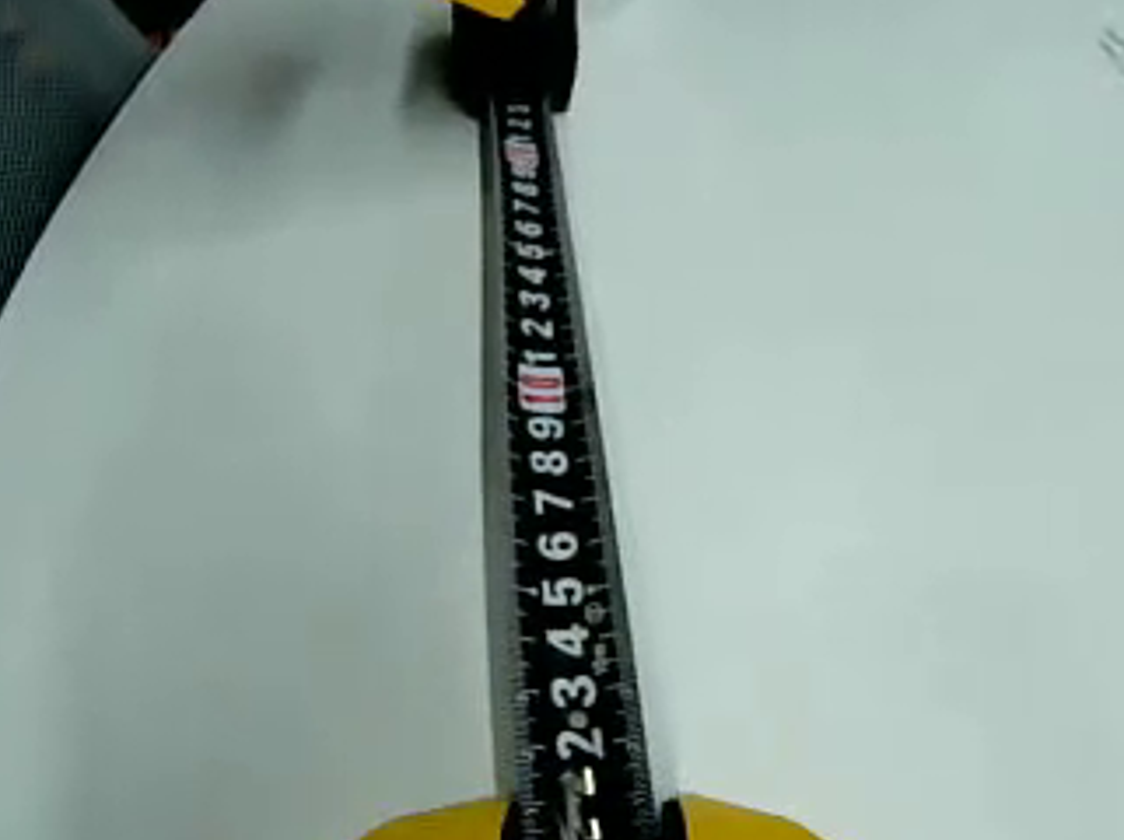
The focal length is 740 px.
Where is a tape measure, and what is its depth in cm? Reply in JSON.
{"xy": [558, 575], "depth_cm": 14.6}
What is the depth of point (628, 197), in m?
0.216
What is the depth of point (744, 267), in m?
0.200
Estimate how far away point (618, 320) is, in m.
0.189
